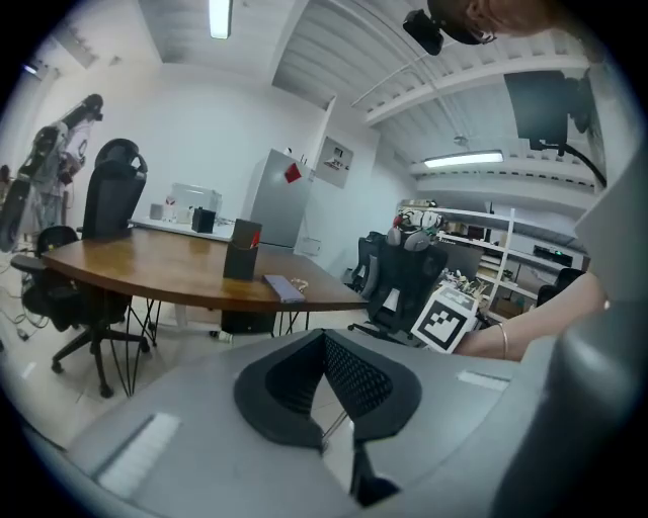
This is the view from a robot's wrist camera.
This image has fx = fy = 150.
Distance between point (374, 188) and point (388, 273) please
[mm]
1933 mm
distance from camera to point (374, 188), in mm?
2482 mm
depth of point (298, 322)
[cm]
148.1 cm
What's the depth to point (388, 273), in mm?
1126 mm
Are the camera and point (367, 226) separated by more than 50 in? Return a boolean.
true
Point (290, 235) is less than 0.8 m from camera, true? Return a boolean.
false
